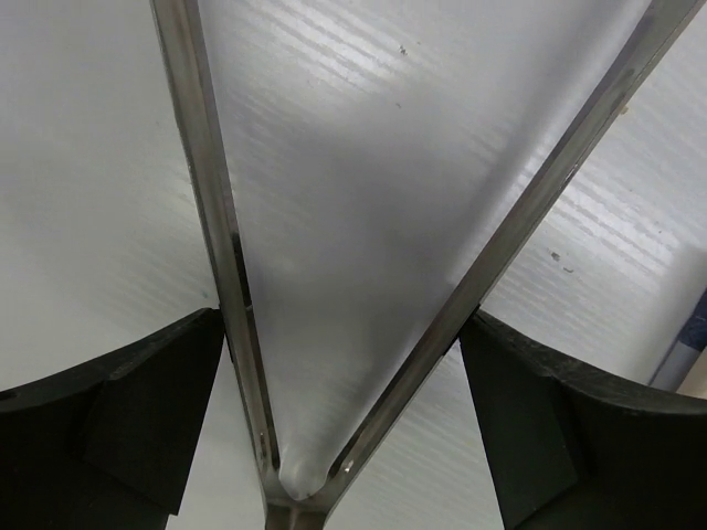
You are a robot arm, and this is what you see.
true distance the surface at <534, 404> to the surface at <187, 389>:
9.1 centimeters
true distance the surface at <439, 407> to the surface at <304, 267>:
7.5 centimeters
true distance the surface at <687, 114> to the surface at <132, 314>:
19.3 centimeters
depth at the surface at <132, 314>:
15.6 centimeters
